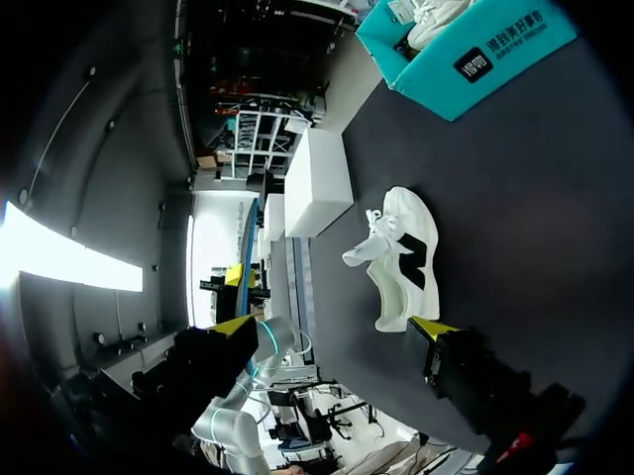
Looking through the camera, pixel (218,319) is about 0.32 meters away.
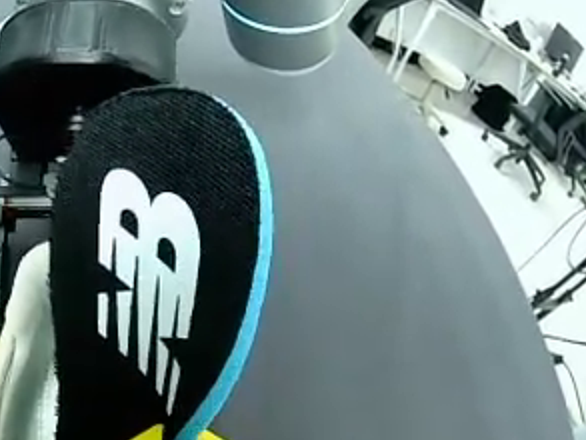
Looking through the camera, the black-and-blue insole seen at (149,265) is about 0.09 meters away.
